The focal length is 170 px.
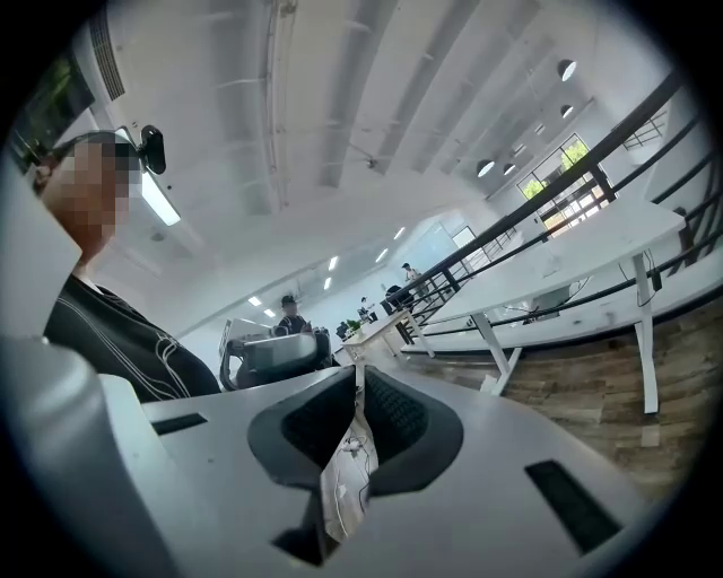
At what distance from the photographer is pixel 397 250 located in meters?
6.804

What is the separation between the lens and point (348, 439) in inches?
59.36

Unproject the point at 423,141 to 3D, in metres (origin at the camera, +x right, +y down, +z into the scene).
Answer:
(1.686, -3.962, 3.704)

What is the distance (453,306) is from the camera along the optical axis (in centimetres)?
105.4

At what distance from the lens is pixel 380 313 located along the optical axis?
20.962ft

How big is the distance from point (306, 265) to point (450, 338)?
276.6 cm

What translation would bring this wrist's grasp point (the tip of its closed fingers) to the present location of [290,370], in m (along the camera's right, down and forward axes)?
(-0.064, 0.032, 0.048)

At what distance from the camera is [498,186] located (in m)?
5.553

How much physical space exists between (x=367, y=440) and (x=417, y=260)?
6.271 metres

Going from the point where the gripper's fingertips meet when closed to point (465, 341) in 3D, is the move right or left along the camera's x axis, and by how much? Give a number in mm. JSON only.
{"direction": "right", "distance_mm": 1351}

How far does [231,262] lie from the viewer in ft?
8.839

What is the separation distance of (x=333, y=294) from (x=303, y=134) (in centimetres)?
534.7

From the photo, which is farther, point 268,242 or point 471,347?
point 268,242

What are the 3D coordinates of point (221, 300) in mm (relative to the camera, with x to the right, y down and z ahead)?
(-2474, 260, 2540)

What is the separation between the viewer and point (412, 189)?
457.2cm

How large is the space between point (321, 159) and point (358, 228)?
1.642 meters

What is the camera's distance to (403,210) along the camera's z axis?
14.049 feet

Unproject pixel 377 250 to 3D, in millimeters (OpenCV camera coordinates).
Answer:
(645, -1421, 6595)

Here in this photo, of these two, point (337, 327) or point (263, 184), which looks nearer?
point (263, 184)

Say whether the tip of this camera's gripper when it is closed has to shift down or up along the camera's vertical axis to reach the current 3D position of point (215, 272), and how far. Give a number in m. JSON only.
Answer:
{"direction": "up", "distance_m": 0.302}

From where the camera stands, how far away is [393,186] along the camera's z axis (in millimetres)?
4329

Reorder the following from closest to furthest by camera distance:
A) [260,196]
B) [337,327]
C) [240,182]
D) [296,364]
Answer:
[296,364] < [240,182] < [260,196] < [337,327]

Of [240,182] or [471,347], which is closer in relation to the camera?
[471,347]

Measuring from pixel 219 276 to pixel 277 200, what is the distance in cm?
175.9

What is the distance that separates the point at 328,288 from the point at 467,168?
734.7 cm

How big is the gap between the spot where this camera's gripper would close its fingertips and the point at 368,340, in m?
2.200

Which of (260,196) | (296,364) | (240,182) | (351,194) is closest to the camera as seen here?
(296,364)
